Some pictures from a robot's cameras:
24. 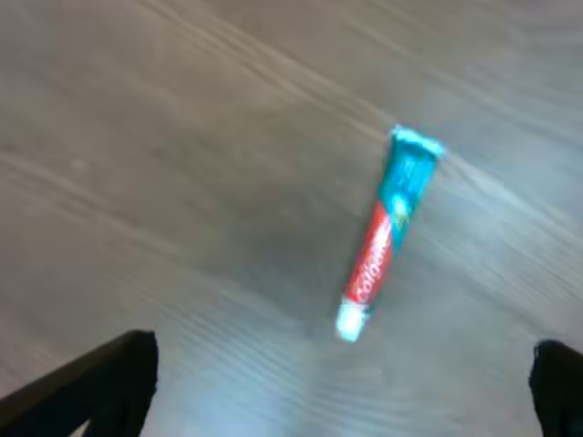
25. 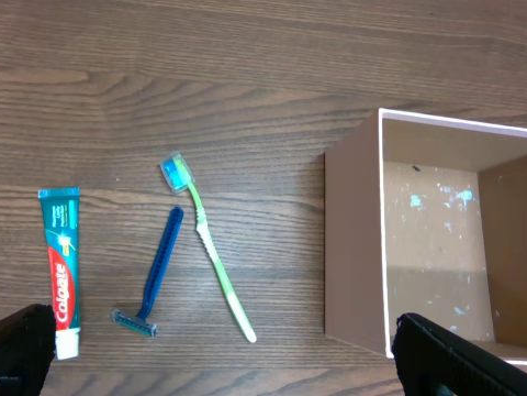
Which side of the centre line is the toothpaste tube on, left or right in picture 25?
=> Left
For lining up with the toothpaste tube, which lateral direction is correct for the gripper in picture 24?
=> Right
